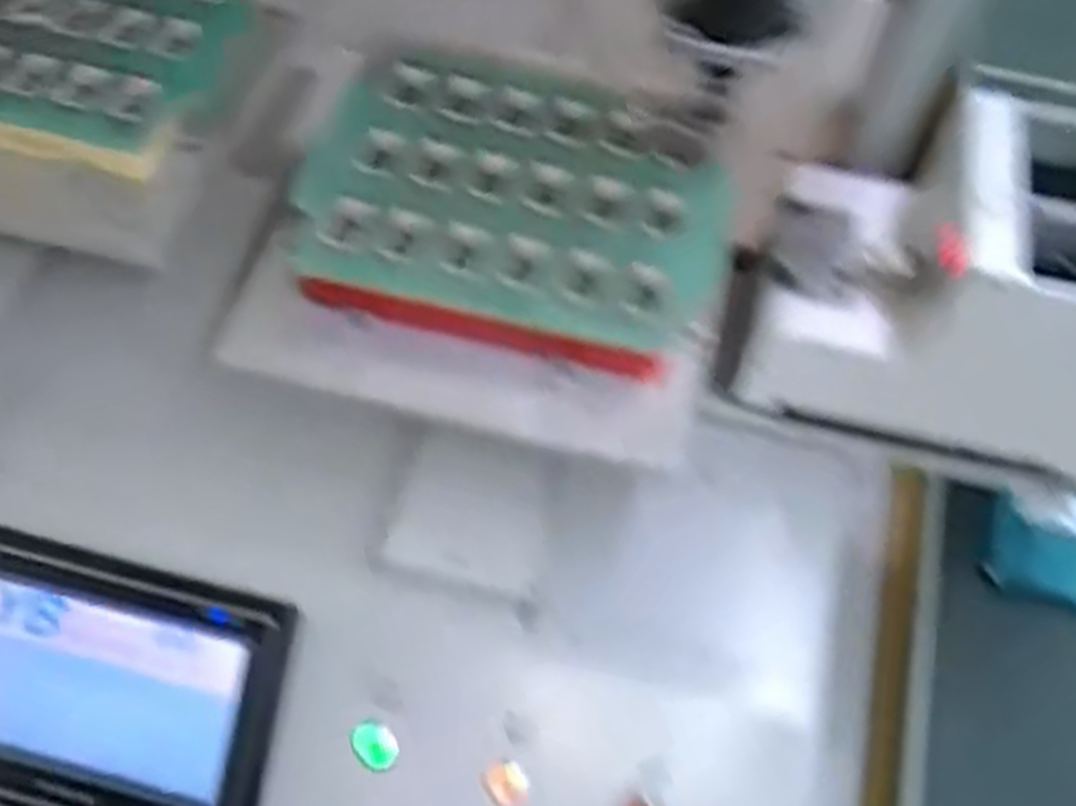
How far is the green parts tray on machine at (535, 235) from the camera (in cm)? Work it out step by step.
Edges: (300, 163), (727, 264)
True size: about 23.8 cm
Size in pixels = sqrt((727 - 300)^2 + (264 - 163)^2) = 439 px
Focal length: about 1130 px
Distance = focal length * true size / size in pixels = 1130 * 23.8 / 439 = 61.3 cm
